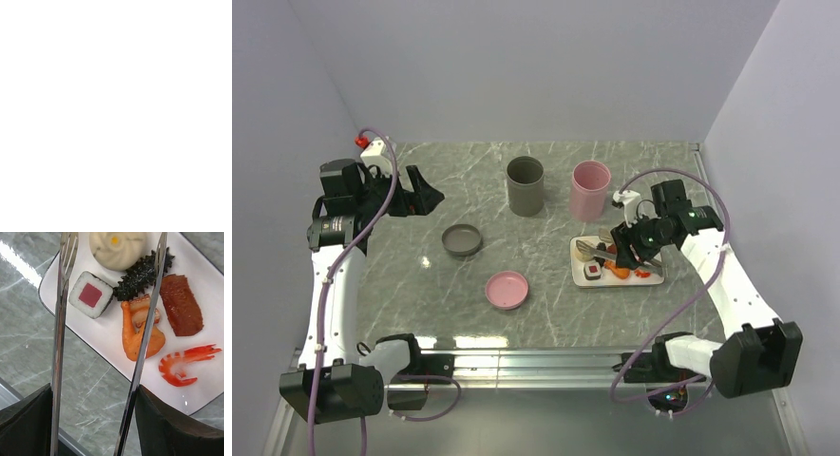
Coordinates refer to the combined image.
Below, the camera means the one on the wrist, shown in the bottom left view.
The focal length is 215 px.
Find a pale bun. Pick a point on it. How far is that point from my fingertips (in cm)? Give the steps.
Where the fingertips would meet: at (94, 387), depth ~ 14.9 cm
Pale bun: at (117, 245), depth ~ 21.1 cm
Forward = object depth - fingertip depth = 21.1 - 14.9 = 6.2 cm
Right of the fingertips ~ 2.1 cm
Down from the fingertips ~ -13.3 cm
Distance = sqrt(forward**2 + right**2 + down**2) = sqrt(6.2**2 + 2.1**2 + (-13.3)**2) = 14.8 cm
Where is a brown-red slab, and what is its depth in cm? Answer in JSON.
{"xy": [182, 305], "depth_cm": 23.6}
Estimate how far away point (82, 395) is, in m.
0.323
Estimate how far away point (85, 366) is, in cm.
30.7
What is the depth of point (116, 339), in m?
0.268
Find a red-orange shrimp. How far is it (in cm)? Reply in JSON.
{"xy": [168, 365], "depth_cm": 26.7}
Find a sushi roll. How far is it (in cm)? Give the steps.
Position in the image: (91, 294)
Edges: (74, 284), (107, 306)
Size in the image = sqrt((107 - 74)**2 + (306 - 284)**2) = 40 px
True size ~ 4.4 cm
Distance = focal length * true size / size in the image = 215 * 4.4 / 40 = 23.7 cm
